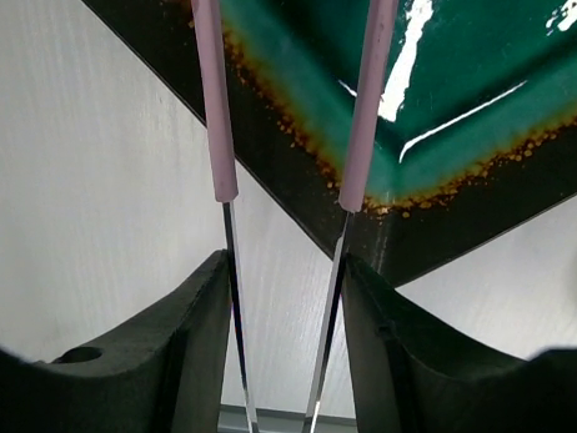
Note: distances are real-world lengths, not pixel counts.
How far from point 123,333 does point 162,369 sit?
0.02 m

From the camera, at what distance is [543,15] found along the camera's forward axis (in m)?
0.15

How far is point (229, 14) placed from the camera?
0.15 metres

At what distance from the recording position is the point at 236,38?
15.7 cm

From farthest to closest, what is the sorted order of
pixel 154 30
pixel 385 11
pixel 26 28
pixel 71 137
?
pixel 71 137 > pixel 26 28 > pixel 154 30 > pixel 385 11

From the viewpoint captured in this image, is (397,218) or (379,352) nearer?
(379,352)

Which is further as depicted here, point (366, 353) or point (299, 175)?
point (299, 175)

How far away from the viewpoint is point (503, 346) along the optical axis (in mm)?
263

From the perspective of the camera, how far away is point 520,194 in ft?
0.59

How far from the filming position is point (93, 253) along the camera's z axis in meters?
0.24

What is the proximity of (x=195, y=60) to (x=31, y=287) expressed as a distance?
168 mm

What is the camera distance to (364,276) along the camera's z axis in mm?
119

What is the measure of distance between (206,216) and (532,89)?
14.2 centimetres

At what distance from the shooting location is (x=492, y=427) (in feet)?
0.15

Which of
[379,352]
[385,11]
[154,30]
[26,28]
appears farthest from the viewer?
[26,28]

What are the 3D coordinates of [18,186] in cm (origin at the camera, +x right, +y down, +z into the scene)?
(-12.1, -1.3, 21.8)

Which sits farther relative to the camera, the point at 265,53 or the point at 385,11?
the point at 265,53

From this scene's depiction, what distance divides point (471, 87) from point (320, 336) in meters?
0.15

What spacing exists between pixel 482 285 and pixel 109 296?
190mm

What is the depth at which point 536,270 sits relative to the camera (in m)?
0.23

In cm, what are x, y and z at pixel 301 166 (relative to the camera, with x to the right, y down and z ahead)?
(0.5, -1.8, 17.9)

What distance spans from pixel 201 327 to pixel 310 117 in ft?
0.33

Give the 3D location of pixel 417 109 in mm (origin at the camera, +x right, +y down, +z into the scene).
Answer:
(47, -39, 175)
